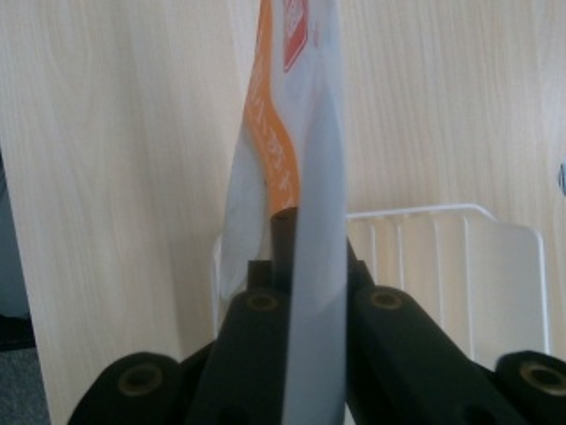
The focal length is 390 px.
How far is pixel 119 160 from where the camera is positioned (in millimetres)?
303

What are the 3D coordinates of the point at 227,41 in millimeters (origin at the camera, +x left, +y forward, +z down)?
(46, 317, -142)

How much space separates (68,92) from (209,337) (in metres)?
0.228

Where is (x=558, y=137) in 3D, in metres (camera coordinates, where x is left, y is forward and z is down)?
(-0.267, 0.382, -0.073)

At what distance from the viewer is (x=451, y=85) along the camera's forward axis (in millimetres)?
358

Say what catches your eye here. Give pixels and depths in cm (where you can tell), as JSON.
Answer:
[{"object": "ribbed tray", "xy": [458, 266], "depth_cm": 29.5}, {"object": "pouch", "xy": [290, 133]}]

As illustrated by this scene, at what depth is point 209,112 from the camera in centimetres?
31.6

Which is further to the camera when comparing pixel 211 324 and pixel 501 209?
pixel 501 209

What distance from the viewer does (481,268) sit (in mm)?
300

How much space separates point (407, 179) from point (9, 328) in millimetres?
471

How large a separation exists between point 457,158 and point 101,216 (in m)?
0.316

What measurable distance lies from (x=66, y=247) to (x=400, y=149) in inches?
11.60

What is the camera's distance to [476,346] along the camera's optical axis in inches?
12.20

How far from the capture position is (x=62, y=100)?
0.293 m

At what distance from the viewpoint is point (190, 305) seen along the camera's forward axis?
31.7 centimetres

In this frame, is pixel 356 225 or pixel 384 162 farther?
pixel 384 162

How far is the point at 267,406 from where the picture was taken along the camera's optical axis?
51 mm
